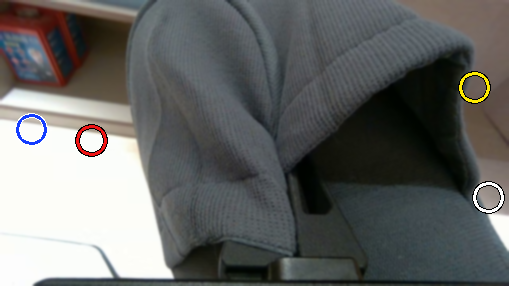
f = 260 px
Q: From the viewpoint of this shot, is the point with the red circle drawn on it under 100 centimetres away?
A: yes
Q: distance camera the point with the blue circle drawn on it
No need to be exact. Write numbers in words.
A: eighty centimetres
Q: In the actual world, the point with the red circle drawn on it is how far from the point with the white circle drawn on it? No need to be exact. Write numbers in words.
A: one hundred forty-three centimetres
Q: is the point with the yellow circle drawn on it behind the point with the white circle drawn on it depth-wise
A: yes
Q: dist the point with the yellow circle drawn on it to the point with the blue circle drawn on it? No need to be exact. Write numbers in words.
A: one hundred eighty-six centimetres
